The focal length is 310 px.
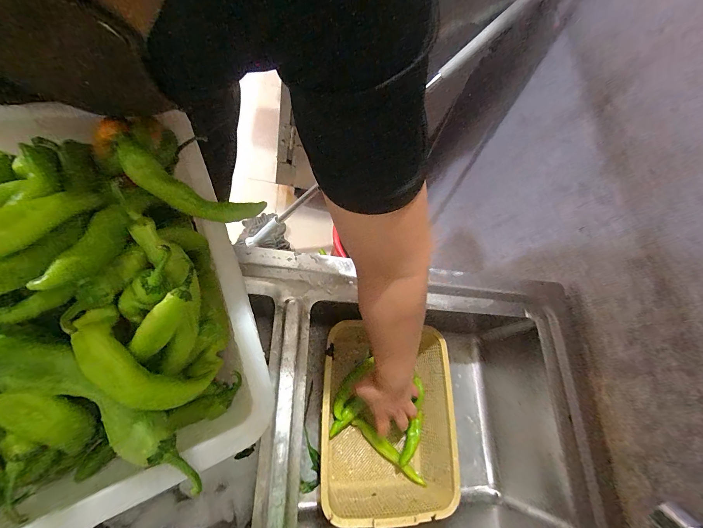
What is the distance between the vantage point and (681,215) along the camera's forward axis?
443 mm

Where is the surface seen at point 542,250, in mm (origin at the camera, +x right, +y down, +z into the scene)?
(405, -28, 658)

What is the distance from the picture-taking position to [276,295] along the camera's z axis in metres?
0.441

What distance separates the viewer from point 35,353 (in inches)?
8.22

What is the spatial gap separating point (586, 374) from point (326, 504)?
1.532 ft

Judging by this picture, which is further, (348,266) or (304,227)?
(304,227)

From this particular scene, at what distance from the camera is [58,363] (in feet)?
0.720

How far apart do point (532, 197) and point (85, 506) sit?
84.3 cm

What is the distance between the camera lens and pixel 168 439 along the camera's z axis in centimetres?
23.5

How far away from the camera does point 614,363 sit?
1.617 feet

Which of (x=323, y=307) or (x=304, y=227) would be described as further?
(x=304, y=227)

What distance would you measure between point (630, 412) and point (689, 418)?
0.219 ft

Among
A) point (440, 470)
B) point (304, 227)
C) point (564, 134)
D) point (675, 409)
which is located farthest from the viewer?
point (304, 227)

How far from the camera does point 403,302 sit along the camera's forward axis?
0.348 meters

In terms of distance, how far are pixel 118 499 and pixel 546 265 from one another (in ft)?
2.361

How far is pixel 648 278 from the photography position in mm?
475

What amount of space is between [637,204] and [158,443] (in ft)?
2.313

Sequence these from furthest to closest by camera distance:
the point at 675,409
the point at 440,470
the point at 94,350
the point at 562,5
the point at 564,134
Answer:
the point at 562,5 > the point at 564,134 > the point at 440,470 > the point at 675,409 > the point at 94,350

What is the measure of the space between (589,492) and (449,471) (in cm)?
19.6

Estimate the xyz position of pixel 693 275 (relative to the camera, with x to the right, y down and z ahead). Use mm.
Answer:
(464, 16, 420)

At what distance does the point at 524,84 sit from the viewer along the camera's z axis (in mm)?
864

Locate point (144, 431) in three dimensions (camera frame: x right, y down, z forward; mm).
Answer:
(-154, 125, 232)
